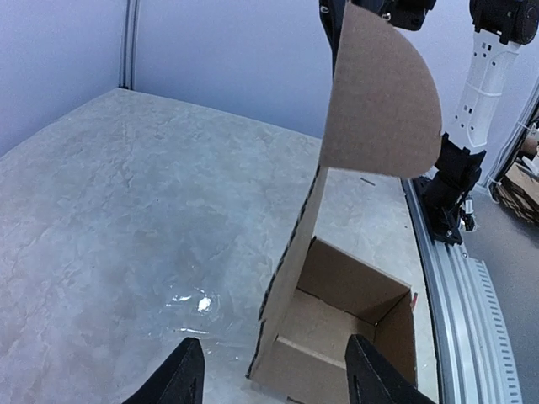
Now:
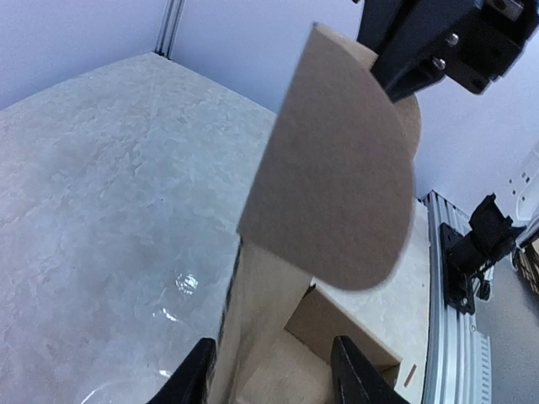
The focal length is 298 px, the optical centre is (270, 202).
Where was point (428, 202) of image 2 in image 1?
hidden
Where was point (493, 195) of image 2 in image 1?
[445, 134]
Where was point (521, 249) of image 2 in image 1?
[497, 182]
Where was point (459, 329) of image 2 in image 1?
[451, 258]
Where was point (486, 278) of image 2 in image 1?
[467, 212]
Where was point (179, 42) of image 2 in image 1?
[140, 73]
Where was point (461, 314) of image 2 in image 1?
[450, 245]
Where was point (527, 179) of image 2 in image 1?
[470, 110]
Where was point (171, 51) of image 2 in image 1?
[134, 83]
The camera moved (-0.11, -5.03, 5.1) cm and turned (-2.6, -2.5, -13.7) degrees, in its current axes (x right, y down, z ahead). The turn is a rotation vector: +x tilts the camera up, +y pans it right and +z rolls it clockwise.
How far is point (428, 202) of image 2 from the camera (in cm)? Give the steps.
In image 1: hidden, so can't triangulate
Estimated depth: about 61.7 cm
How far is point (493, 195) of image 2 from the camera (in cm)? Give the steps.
In image 1: (445, 134)
Lens distortion: too large to triangulate
Estimated depth: about 36.8 cm
